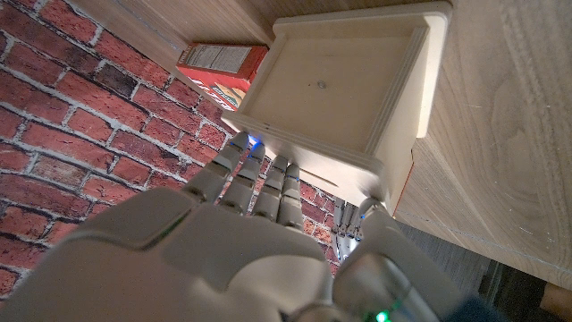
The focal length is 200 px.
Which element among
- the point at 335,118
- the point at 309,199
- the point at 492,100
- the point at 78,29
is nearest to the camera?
the point at 335,118

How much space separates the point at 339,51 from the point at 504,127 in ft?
0.502

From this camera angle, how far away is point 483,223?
34.3 cm

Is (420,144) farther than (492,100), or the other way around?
(420,144)

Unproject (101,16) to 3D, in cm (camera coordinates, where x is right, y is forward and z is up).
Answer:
(-36.8, 39.2, 27.4)

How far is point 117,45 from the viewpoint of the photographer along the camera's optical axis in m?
0.589

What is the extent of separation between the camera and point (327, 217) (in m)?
1.075

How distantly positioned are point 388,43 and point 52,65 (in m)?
0.829

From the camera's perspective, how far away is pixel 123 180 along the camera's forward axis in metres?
0.633

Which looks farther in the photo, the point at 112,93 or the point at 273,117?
the point at 112,93

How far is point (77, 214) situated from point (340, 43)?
83.2 centimetres

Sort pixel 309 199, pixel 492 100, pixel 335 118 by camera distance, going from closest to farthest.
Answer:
pixel 335 118, pixel 492 100, pixel 309 199

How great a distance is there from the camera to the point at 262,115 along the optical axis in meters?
0.125

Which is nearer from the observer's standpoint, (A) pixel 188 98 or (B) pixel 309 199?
(A) pixel 188 98

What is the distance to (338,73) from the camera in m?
0.110

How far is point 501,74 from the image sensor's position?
0.127 metres

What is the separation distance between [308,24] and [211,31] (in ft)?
0.574

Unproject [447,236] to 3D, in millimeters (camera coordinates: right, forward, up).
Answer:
(431, 544, -172)

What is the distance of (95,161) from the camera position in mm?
595

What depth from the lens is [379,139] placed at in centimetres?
8.6

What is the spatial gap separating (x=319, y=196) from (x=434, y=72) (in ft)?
3.061

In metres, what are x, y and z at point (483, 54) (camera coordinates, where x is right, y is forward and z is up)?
(0.118, 0.121, 0.063)

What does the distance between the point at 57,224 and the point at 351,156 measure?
0.858 m
